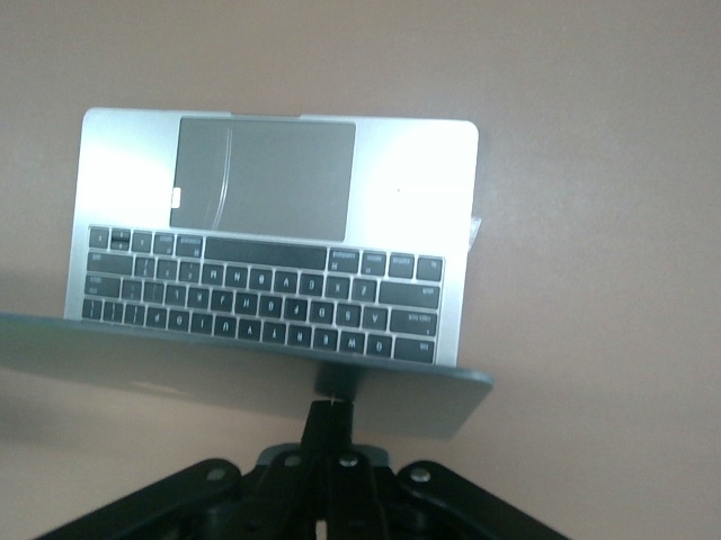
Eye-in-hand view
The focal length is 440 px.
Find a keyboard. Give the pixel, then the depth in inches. (264, 297), 12.2 in
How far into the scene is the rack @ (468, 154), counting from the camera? I can't find the rack in this picture.
